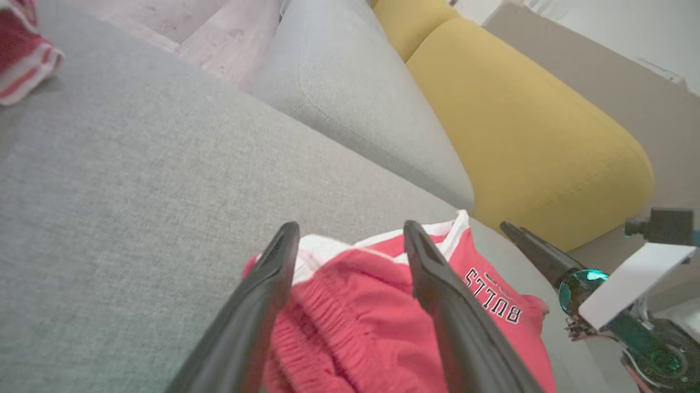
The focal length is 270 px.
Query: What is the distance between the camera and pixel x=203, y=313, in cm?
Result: around 12.2 cm
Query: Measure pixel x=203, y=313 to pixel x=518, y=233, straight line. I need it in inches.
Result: around 12.6 in
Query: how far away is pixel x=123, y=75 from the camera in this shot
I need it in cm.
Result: around 18.0 cm
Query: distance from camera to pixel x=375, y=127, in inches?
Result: around 20.1 in
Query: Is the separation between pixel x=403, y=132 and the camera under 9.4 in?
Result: nope
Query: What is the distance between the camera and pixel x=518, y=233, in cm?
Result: around 30.6 cm
